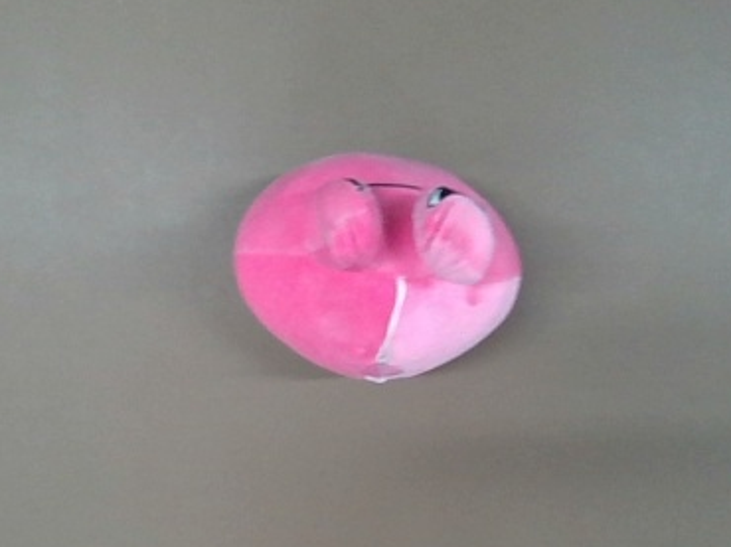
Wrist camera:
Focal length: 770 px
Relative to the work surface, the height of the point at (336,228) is 0.140m.
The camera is 0.598m above the work surface.
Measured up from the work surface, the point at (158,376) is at 0.000m.
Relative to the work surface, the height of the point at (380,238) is 0.132m.
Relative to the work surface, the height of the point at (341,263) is 0.135m.
